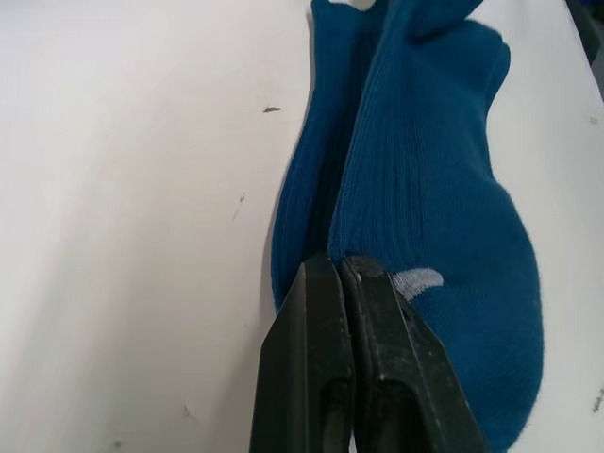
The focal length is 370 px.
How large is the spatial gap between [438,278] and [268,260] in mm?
51

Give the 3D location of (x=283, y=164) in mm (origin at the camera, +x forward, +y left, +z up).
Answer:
(137, 5, 21)

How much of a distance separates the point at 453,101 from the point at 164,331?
133 millimetres

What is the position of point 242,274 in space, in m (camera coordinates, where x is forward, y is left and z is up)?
(0.115, 0.017, -0.015)

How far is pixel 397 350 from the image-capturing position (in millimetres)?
61

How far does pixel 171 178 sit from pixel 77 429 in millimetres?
78

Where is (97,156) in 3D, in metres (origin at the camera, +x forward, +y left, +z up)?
(0.133, 0.071, 0.024)

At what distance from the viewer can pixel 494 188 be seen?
0.130m

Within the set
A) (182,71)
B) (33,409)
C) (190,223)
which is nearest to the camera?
(33,409)

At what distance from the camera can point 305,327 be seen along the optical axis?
64 mm

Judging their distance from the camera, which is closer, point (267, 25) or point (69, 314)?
point (69, 314)

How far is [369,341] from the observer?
2.43 inches

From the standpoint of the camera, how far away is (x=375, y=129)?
0.131m

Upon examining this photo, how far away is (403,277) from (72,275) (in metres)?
0.097

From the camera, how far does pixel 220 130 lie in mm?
144

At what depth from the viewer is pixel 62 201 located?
123 mm

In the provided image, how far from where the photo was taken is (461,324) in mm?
101

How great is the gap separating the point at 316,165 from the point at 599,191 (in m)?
0.122

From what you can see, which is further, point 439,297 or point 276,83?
point 276,83

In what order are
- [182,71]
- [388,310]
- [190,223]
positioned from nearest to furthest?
[388,310], [190,223], [182,71]

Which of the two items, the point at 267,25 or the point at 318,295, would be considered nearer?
the point at 318,295

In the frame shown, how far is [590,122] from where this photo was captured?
175 mm

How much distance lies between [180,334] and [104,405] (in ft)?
0.082
